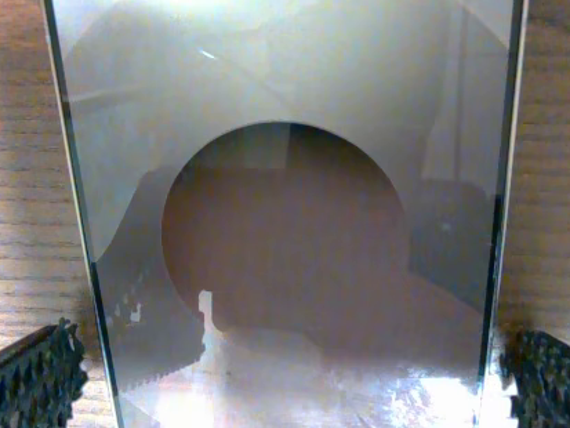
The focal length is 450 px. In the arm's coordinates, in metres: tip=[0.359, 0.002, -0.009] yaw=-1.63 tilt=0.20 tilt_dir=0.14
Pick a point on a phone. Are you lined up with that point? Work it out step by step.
Phone: at (289, 79)
Spot straight below the gripper: (301, 355)
Offset right in the picture ≈ -0.001 m
Offset up in the picture ≈ 0.057 m
Picture right, in the arm's axes = (cos(yaw), sin(yaw)) = (cos(-1.63), sin(-1.63)) = (-0.059, -0.998)
Picture up, in the arm's axes = (-sin(yaw), cos(yaw)) = (0.998, -0.059)
Move = offset right · picture right + offset up · picture up = -0.001 · (-0.059, -0.998) + 0.057 · (0.998, -0.059) = (0.057, -0.002) m
Target = tip + move = (0.359, 0.002) + (0.057, -0.002) = (0.416, 0.000) m
Length of the move = √(0.057² + (-0.002)²) = 0.057 m
Lined up (within 0.02 m)? 0.057 ≥ 0.02, so no
